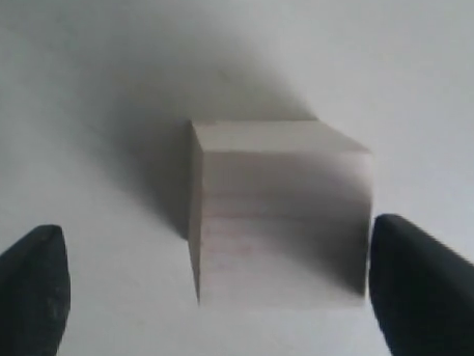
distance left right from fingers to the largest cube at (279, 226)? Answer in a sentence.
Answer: The horizontal offset in the image from the tool tip to the largest cube at (279, 226) is 1.4 cm right.
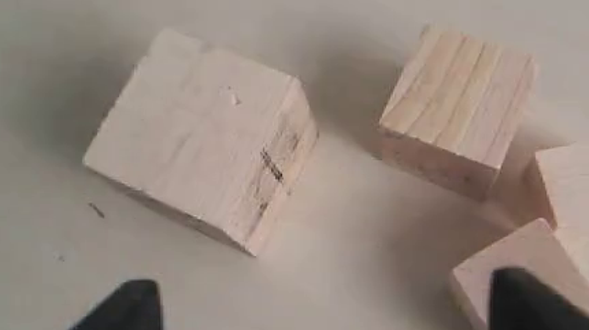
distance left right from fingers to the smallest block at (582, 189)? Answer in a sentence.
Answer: The horizontal offset in the image from the tool tip to the smallest block at (582, 189) is 12.8 cm right.
